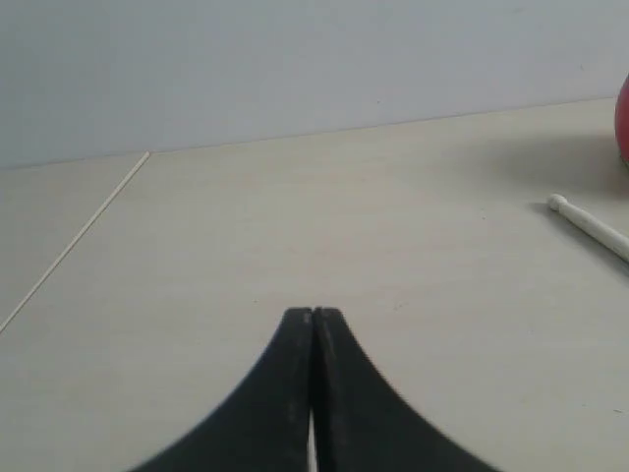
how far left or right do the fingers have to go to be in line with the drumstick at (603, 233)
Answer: Looks like 24.0 centimeters to the right.
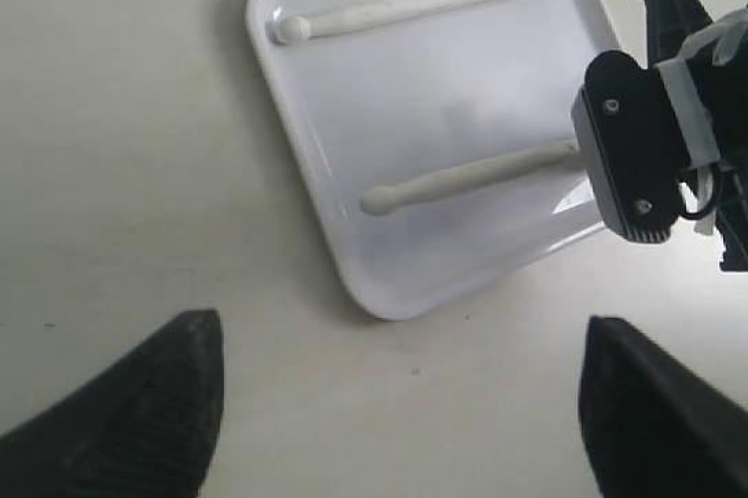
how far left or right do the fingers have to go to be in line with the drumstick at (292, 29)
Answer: Looks like 6.1 centimeters to the left.
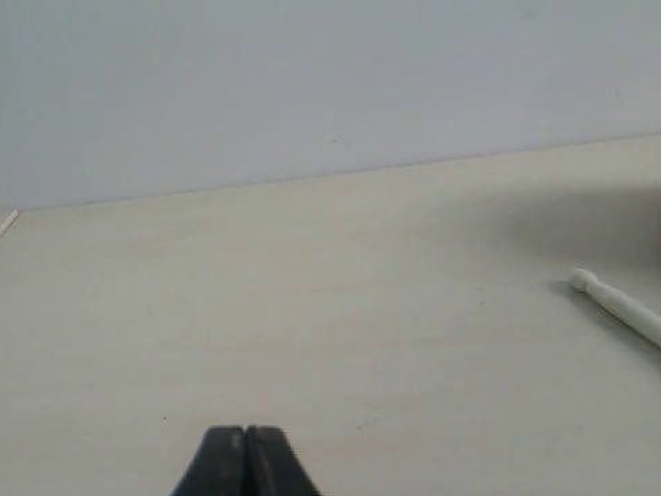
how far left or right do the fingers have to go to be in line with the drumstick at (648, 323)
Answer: Looks like 24.0 centimeters to the right.
